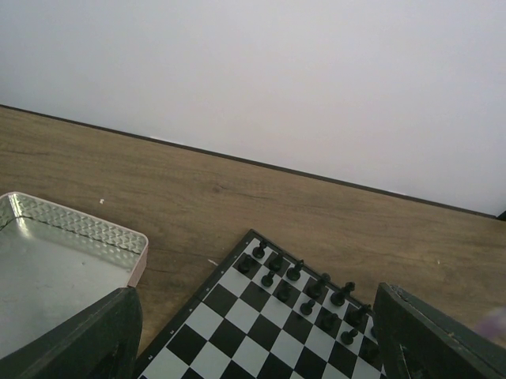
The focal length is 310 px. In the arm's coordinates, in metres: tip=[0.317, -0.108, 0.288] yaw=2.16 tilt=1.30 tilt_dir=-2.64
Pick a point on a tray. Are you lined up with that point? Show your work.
Tray: at (66, 257)
Spot straight below the gripper: below the picture
Offset right in the picture ≈ -0.152 m
Offset up in the picture ≈ 0.174 m
Picture right, in the arm's axes = (cos(yaw), sin(yaw)) = (cos(2.16), sin(2.16)) = (-0.556, 0.831)
Picture up, in the arm's axes = (-sin(yaw), cos(yaw)) = (-0.831, -0.556)
Move = offset right × picture right + offset up × picture up = -0.152 × (-0.556, 0.831) + 0.174 × (-0.831, -0.556) = (-0.060, -0.223) m
Goal = tip + move = (0.317, -0.108) + (-0.060, -0.223) = (0.257, -0.331) m
Length of the move = √((-0.060)² + (-0.223)²) = 0.231 m
Lined up (within 0.02 m)? 0.231 ≥ 0.02, so no
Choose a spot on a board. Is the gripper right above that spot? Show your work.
Board: at (234, 332)
Spot straight below the gripper: below the picture
Offset right in the picture ≈ 0.055 m
Offset up in the picture ≈ 0.109 m
Picture right, in the arm's axes = (cos(yaw), sin(yaw)) = (cos(2.16), sin(2.16)) = (-0.556, 0.831)
Picture up, in the arm's axes = (-sin(yaw), cos(yaw)) = (-0.831, -0.556)
Move = offset right × picture right + offset up × picture up = 0.055 × (-0.556, 0.831) + 0.109 × (-0.831, -0.556) = (-0.121, -0.015) m
Goal = tip + move = (0.317, -0.108) + (-0.121, -0.015) = (0.196, -0.123) m
Length of the move = √((-0.121)² + (-0.015)²) = 0.122 m
Lined up (within 0.02 m)? 0.122 ≥ 0.02, so no
